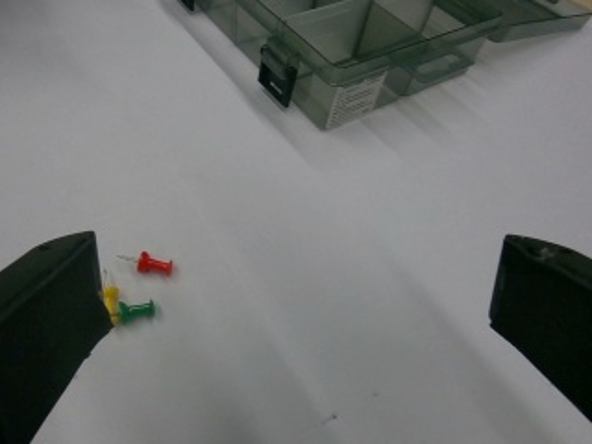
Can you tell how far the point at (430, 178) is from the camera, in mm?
218 millimetres
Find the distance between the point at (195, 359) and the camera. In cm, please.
14.6 centimetres
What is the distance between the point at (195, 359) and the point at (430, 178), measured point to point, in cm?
14.9 centimetres
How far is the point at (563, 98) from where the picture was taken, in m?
0.277 metres
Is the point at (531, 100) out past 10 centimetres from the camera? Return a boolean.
true
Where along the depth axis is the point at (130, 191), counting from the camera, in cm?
18.5 centimetres
